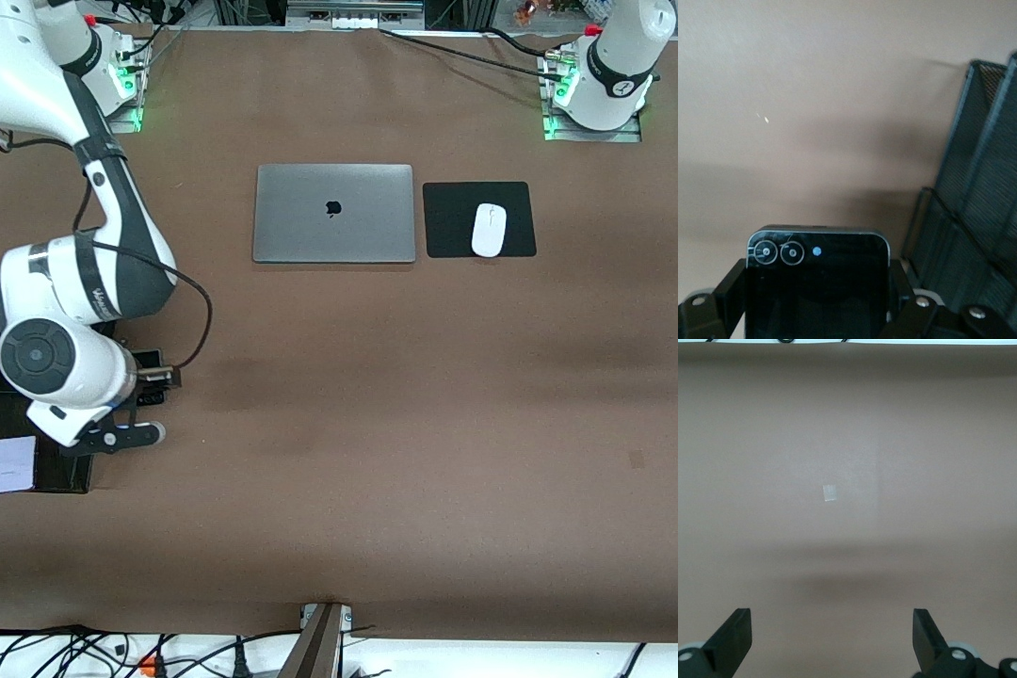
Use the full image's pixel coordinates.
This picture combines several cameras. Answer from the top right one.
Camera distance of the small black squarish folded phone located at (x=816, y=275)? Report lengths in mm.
The small black squarish folded phone located at (x=816, y=275) has a depth from the camera of 136 mm.
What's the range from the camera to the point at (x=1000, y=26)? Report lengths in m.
From the lens, the point at (x=1000, y=26) is about 0.261 m away.
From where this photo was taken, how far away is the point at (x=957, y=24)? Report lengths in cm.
Measured from the camera, the point at (x=957, y=24) is 25.8 cm away.
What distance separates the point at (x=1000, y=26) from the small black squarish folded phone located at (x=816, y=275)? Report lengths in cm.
Between the point at (x=1000, y=26) and the small black squarish folded phone located at (x=816, y=275), the distance is 27.7 cm.
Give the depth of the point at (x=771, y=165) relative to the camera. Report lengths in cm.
The estimated depth of the point at (x=771, y=165) from the camera is 28.6 cm.
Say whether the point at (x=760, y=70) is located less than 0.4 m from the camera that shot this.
yes
